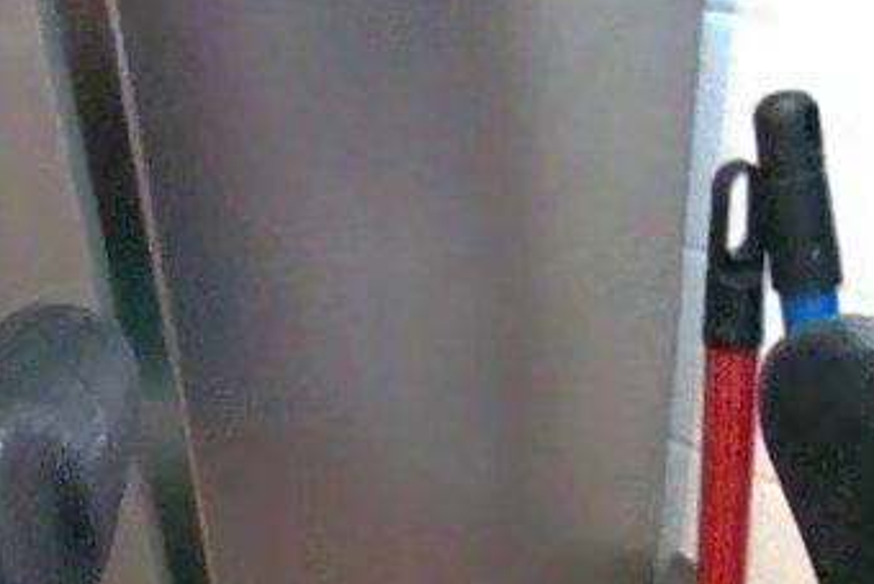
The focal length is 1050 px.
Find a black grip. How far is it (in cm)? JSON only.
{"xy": [798, 227], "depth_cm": 37.8}
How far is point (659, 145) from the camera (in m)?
0.902
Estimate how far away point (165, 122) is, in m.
0.510
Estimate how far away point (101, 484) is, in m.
0.088
